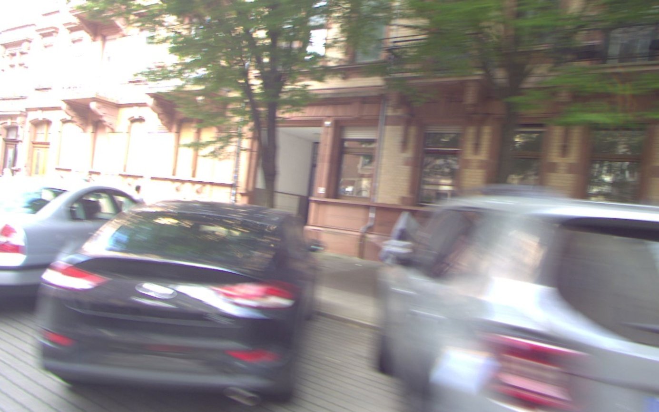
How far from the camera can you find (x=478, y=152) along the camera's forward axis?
36.8 feet

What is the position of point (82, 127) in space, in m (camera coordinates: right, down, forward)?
(-11.00, -3.34, 21.92)

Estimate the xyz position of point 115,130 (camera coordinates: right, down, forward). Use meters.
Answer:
(-9.02, -3.07, 20.71)

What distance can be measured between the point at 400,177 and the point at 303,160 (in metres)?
6.38

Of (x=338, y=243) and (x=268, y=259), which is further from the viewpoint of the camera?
(x=338, y=243)

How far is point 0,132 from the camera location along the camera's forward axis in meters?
27.2

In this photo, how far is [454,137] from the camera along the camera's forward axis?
13739mm

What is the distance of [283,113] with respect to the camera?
508 inches

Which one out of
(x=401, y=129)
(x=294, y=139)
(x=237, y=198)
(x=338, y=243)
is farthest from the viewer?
(x=294, y=139)

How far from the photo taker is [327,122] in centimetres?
1412

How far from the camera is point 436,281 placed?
246 centimetres

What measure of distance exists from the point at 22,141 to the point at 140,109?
9893 millimetres

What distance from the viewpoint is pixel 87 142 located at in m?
22.0

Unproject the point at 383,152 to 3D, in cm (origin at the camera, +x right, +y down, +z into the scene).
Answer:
(149, -138, 1277)

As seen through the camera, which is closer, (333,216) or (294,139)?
(333,216)

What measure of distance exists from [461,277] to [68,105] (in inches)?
908

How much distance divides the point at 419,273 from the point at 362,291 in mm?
5072

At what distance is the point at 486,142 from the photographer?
11.1 m

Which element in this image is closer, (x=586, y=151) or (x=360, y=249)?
(x=586, y=151)

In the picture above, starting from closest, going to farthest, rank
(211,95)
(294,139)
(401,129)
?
(211,95)
(401,129)
(294,139)

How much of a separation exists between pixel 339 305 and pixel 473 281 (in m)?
5.08

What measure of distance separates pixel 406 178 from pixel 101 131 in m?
15.6

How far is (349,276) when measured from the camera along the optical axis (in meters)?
9.64
